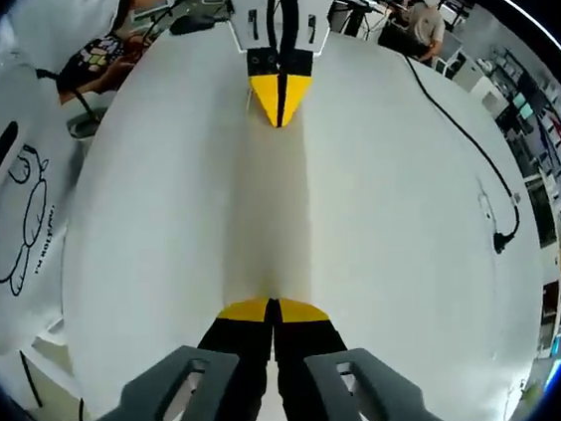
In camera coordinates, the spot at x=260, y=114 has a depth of 212mm.
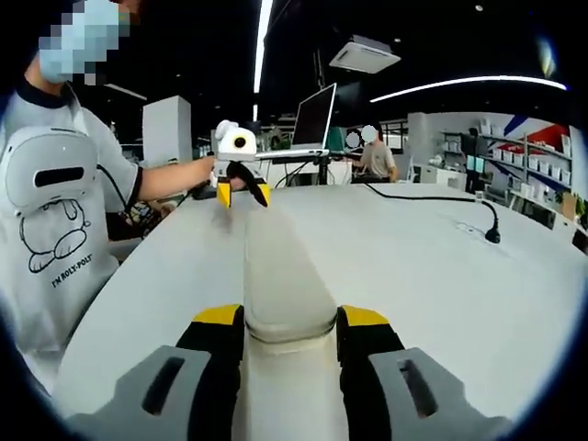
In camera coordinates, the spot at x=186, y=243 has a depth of 261mm.
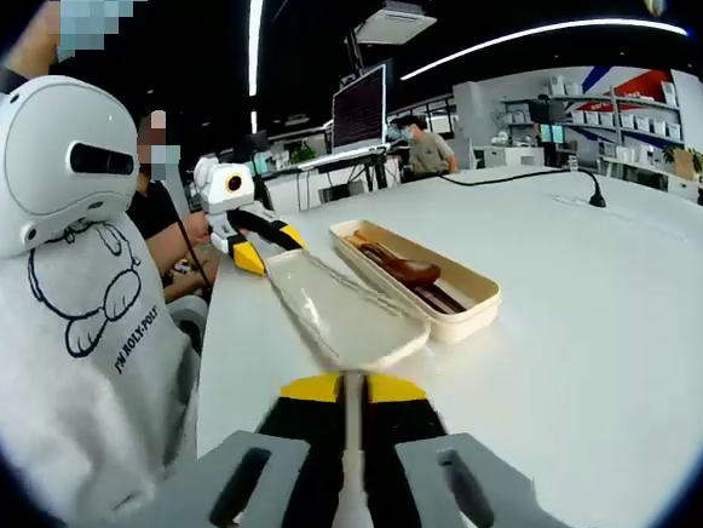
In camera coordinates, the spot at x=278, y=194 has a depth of 1922mm.
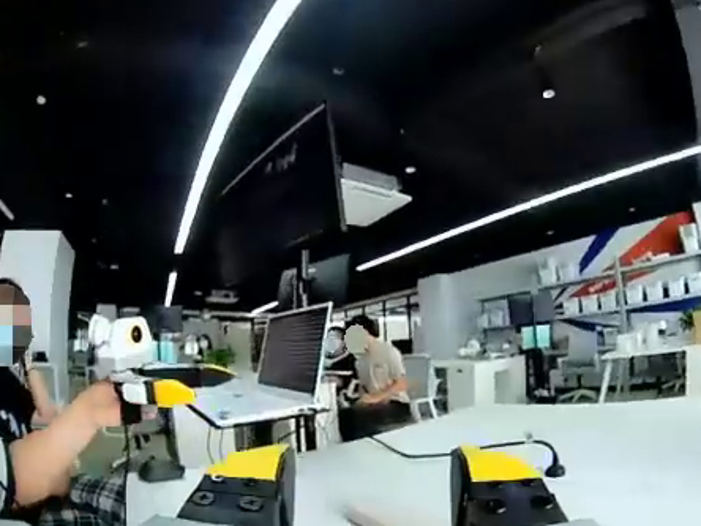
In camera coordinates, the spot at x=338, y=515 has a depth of 376mm.
